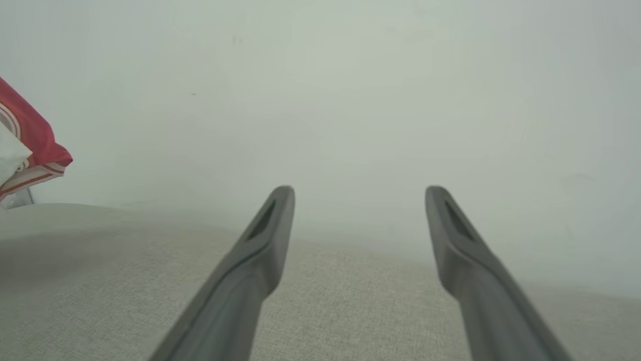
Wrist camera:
Operator: What's the depth to the pale wall at column 399, row 72, in centimetres?
Robot: About 48.2 centimetres.
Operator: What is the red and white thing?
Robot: A crinkled packet or piece of fabric
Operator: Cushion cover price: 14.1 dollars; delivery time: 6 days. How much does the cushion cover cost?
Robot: 14.1 dollars
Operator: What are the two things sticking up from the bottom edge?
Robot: Grey gripper fingers
Operator: camera to the spot at pixel column 224, row 216 distance pls
In centimetres, please.
Robot: About 70.6 centimetres.
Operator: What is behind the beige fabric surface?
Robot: A pale wall is behind the beige fabric surface.
